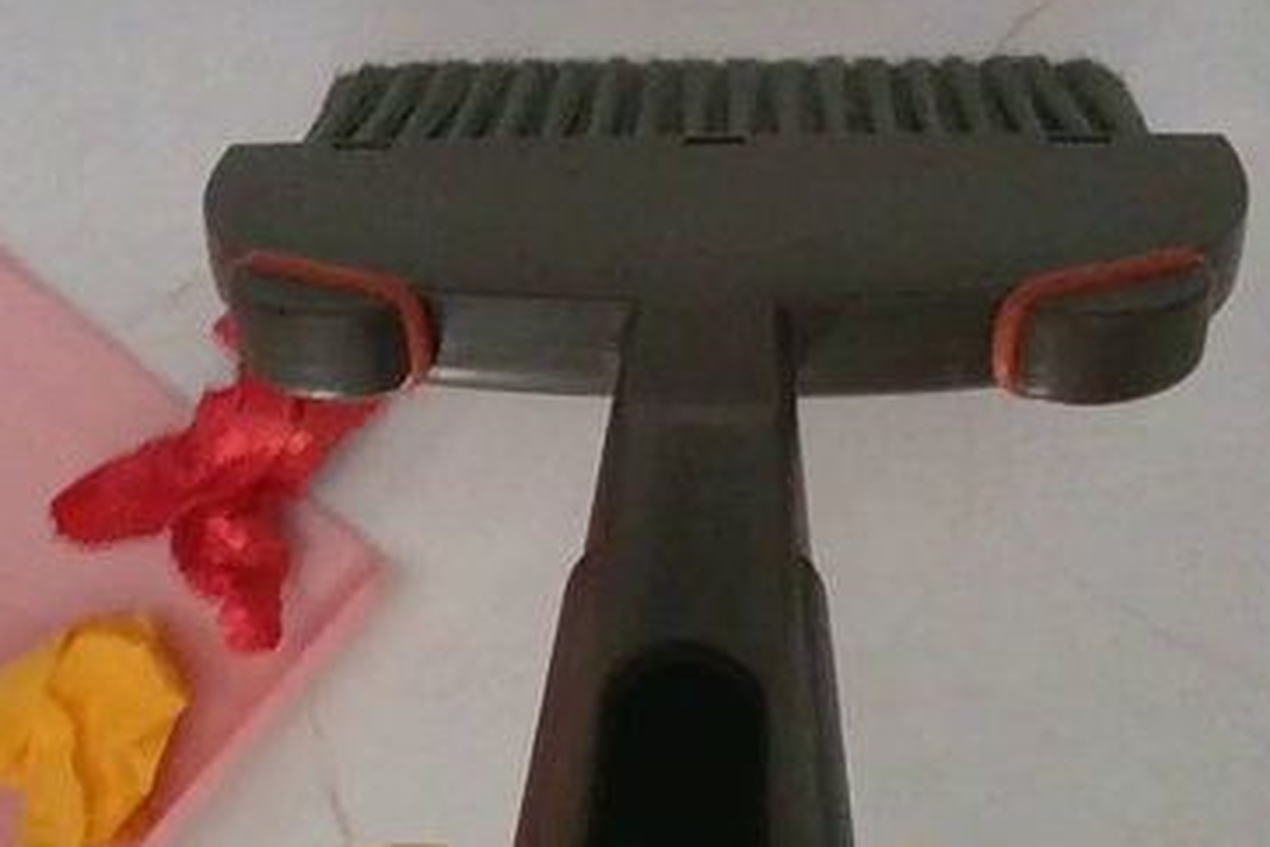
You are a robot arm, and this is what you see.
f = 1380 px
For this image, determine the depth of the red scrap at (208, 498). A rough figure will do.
0.26 m
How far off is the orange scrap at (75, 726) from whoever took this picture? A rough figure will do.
0.27 m
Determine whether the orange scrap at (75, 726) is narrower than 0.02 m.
nope
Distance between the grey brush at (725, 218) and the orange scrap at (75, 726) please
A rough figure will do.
0.17 m
